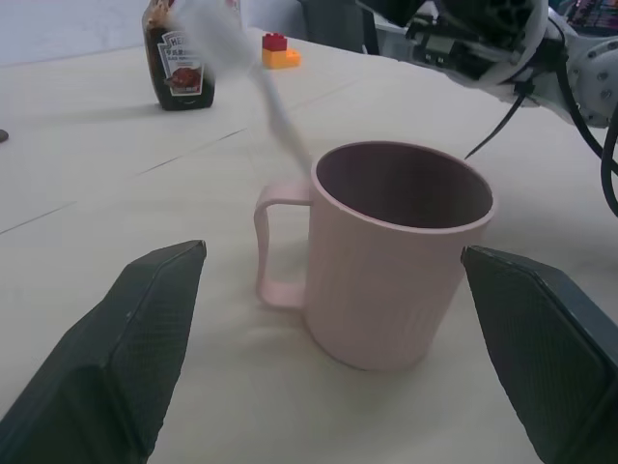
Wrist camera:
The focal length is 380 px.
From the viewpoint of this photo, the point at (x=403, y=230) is 14.6 centimetres away.
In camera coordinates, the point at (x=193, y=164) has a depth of 37.6 centimetres.
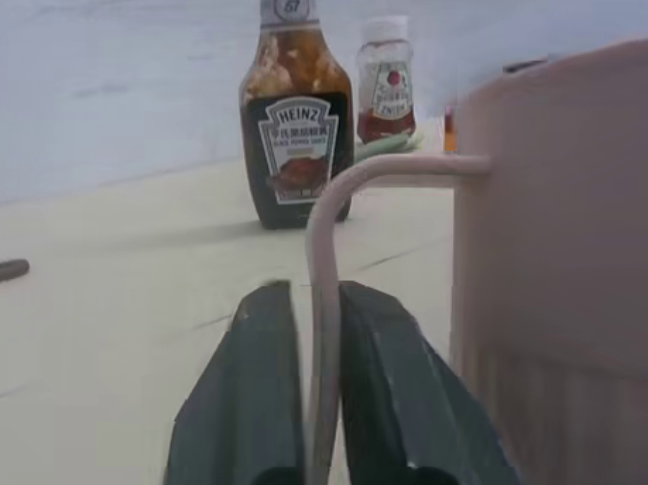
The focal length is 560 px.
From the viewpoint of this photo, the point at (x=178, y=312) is 28.9 centimetres away.
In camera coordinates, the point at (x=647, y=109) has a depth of 8.3 centimetres.
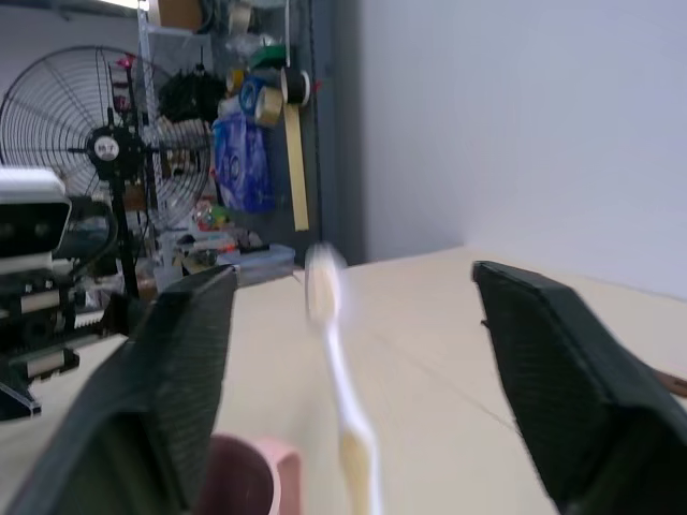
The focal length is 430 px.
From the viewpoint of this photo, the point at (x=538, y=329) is 7.0 centimetres away.
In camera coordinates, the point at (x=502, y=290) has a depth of 8.4 centimetres.
